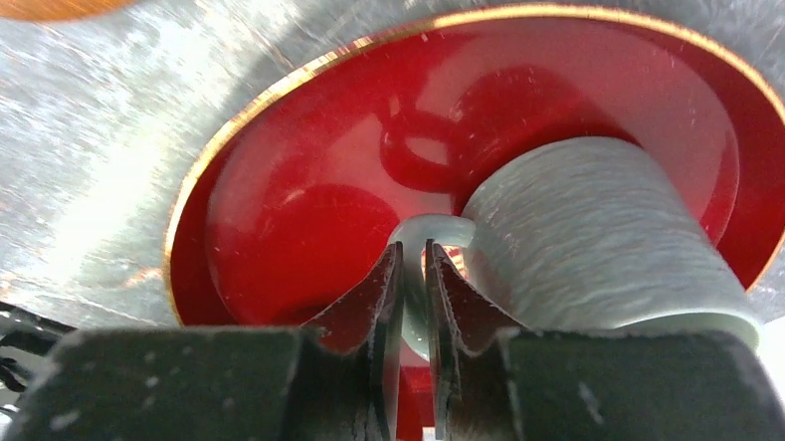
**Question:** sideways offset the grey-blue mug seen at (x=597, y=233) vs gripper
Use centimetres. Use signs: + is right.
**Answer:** 6.4

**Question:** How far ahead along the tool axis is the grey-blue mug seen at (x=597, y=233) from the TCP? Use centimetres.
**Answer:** 0.5

